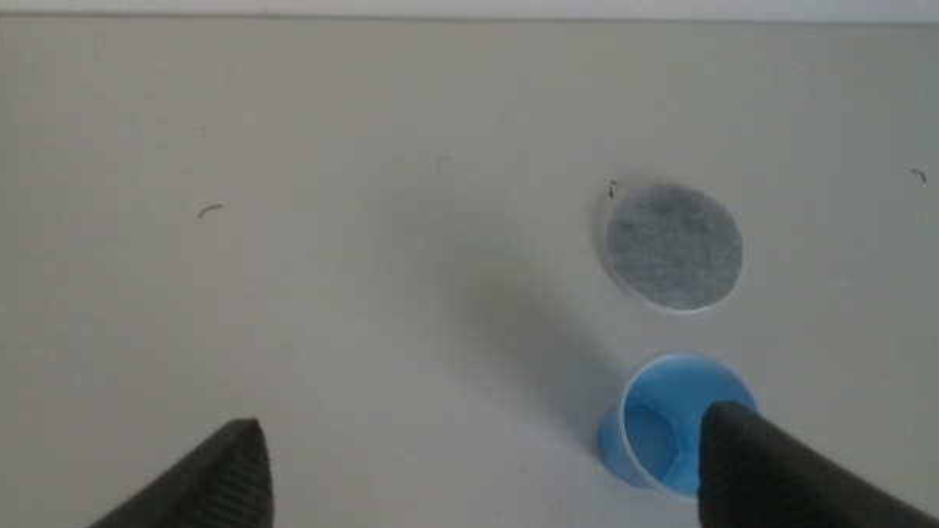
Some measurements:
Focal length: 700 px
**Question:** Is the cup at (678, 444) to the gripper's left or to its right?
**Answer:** right

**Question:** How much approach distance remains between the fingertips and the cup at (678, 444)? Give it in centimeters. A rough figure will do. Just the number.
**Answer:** 24

